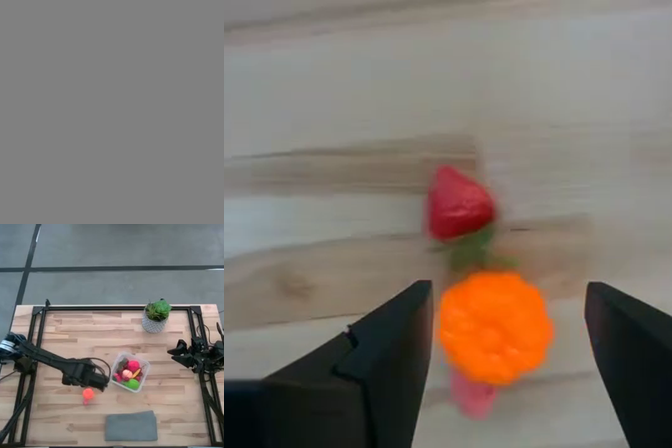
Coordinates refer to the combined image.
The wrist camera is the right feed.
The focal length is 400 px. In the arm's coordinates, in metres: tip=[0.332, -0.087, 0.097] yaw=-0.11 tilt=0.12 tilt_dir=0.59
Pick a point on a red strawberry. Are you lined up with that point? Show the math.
Red strawberry: pixel (456, 202)
Spot straight below the gripper: (483, 230)
Offset right in the picture: about -0.011 m
Offset up in the picture: about 0.013 m
Picture right, in the arm's axes = (cos(yaw), sin(yaw)) = (cos(-0.11), sin(-0.11)) = (0.994, -0.110)
Picture up, in the arm's axes = (-sin(yaw), cos(yaw)) = (0.110, 0.994)
Move = offset right * picture right + offset up * picture up = -0.011 * (0.994, -0.110) + 0.013 * (0.110, 0.994) = (-0.010, 0.014) m
New position = tip + move = (0.332, -0.087) + (-0.010, 0.014) = (0.322, -0.073) m
Distance to move = sqrt((-0.010)^2 + 0.014^2) = 0.017 m
Lined up (within 0.02 m)? 0.017 < 0.02, so yes
